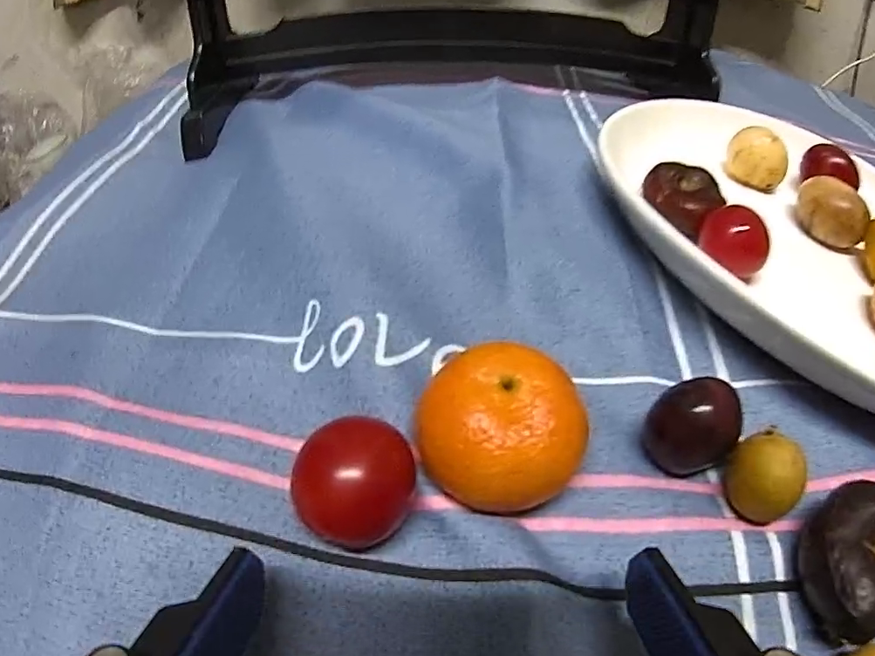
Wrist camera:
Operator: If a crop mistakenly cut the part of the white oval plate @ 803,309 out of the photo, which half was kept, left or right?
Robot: Left.
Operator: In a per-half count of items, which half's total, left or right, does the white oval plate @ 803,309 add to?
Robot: Right.
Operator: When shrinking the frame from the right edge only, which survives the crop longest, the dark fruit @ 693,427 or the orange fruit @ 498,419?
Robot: The orange fruit.
